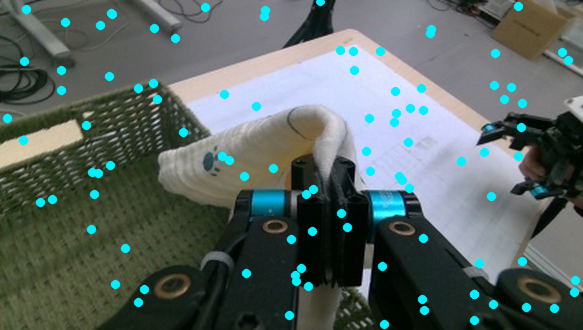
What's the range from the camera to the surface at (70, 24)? 150.3 cm
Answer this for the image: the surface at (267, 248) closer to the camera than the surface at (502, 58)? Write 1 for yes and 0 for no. 1
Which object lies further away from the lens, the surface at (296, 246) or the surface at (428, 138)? the surface at (428, 138)
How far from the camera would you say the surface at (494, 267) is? 42.0 cm
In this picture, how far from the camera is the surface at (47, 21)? 147.4 cm
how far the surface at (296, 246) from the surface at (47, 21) 200.1 cm
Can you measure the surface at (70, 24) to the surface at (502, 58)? 298.8 cm
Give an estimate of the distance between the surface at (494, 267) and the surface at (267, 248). 47.8 cm
